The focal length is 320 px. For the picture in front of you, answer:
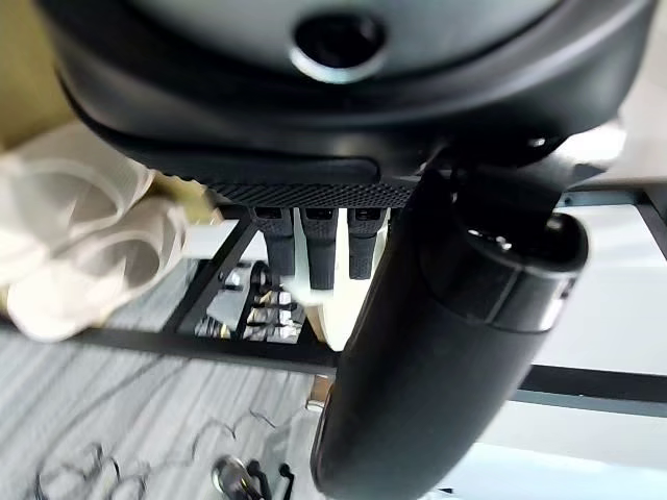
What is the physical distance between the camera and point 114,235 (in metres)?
0.386

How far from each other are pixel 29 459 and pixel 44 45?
0.698 metres

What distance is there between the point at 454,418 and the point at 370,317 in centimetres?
2.7

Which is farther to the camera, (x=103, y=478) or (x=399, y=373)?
(x=103, y=478)

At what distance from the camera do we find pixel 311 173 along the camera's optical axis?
61 mm

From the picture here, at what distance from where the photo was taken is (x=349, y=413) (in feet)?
0.253

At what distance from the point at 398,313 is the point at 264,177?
3.9 centimetres

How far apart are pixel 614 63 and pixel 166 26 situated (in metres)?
0.062

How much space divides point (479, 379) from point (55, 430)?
2.876 ft

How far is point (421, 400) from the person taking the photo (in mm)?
65

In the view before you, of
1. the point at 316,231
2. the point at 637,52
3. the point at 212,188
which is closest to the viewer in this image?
the point at 637,52

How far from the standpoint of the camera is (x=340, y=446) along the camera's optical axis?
0.082 m

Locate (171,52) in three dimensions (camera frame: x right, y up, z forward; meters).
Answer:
(-0.026, 0.031, 0.046)

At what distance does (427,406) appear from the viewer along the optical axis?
66 mm

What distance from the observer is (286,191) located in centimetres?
7.9

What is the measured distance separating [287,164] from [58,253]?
41.2 cm

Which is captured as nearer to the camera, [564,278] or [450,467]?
[564,278]

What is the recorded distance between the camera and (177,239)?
0.435 meters

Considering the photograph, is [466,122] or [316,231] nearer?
[466,122]

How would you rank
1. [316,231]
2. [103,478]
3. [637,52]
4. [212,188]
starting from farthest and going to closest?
[103,478], [316,231], [212,188], [637,52]

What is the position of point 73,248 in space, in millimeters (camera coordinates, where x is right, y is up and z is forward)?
(-307, 16, 352)

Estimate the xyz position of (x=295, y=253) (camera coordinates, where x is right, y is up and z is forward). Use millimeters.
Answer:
(-27, 5, 163)

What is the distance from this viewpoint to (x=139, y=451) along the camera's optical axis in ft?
2.621
